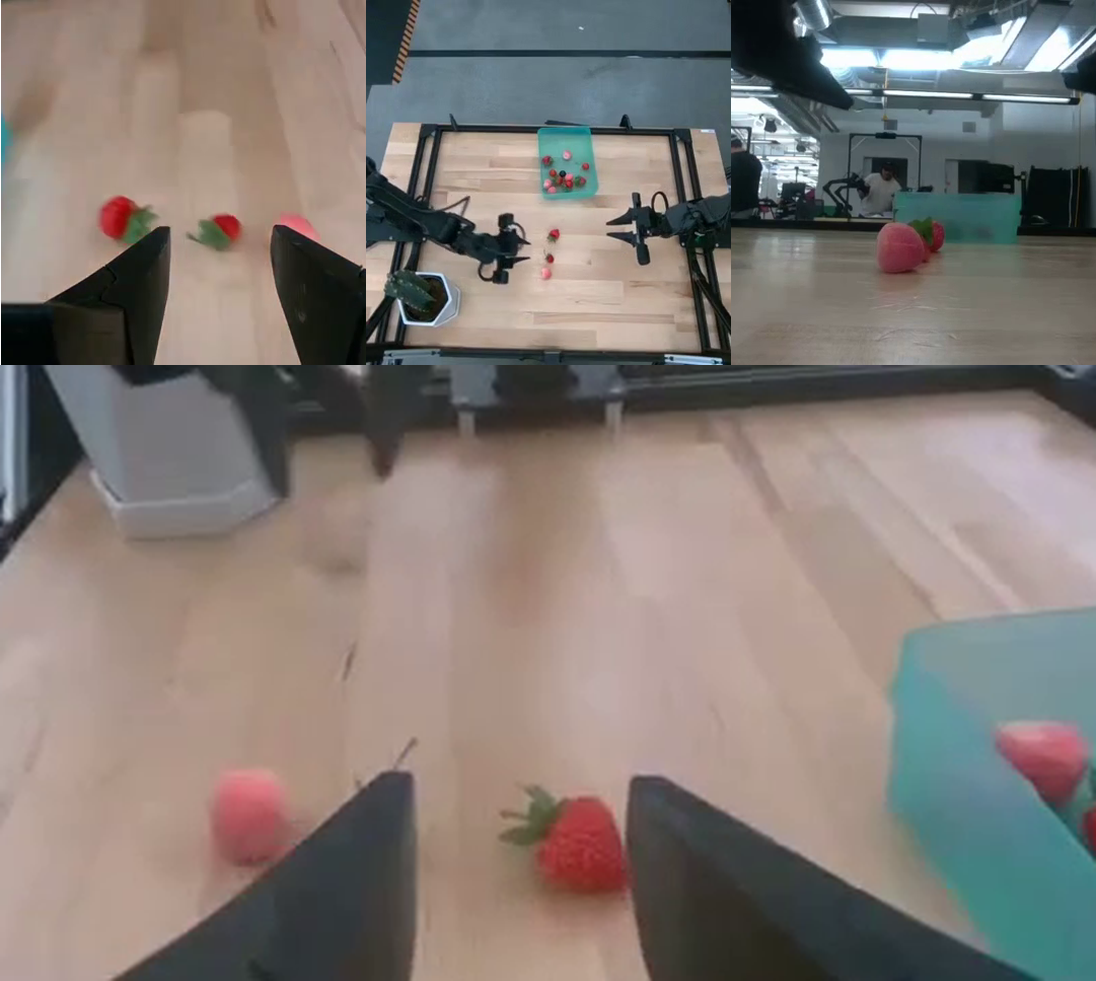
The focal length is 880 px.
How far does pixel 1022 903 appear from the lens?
280 mm

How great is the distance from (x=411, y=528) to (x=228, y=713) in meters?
0.184

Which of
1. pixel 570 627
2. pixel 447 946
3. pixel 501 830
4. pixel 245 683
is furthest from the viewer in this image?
pixel 570 627

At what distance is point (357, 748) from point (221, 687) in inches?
3.35

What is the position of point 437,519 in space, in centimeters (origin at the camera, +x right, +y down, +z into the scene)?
(-6.9, -9.6, 54.4)

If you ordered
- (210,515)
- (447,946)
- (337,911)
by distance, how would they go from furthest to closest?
(210,515) > (447,946) > (337,911)

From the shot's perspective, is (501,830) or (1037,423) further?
(1037,423)

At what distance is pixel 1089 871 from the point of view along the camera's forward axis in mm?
247

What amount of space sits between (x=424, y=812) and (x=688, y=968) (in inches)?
10.67

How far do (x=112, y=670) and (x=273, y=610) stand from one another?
8.8 cm

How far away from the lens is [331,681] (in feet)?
1.361

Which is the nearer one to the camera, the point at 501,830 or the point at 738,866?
the point at 738,866

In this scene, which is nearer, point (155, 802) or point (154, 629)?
point (155, 802)

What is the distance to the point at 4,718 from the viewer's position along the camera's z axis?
1.285 ft

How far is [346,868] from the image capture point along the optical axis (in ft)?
0.251

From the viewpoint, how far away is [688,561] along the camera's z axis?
0.499 metres

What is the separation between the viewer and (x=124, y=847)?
12.99 inches

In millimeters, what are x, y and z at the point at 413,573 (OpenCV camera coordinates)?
(-77, -57, 494)

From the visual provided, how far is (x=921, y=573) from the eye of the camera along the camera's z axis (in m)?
0.488

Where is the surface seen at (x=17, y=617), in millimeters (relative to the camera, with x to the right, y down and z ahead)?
(-295, -30, 460)

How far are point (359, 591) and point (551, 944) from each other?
0.817 ft

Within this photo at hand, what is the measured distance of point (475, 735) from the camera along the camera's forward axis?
385 millimetres

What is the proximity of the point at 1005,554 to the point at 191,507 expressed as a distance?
18.19 inches
